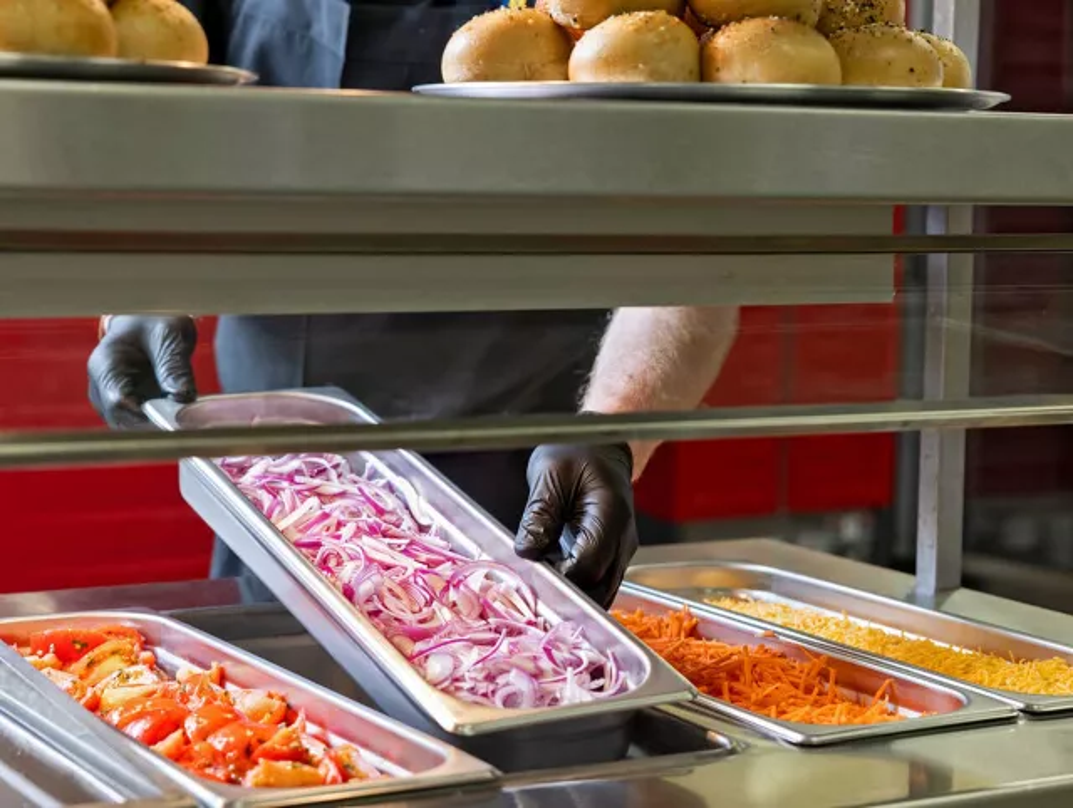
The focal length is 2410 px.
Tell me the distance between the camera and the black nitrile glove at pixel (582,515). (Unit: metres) 2.09
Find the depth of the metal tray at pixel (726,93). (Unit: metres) 1.54
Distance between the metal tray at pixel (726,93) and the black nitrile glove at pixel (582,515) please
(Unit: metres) 0.63
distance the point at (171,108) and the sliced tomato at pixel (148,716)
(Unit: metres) 0.56
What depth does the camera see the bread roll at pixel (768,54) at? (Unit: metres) 1.59
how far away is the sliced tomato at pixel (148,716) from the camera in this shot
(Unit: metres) 1.78
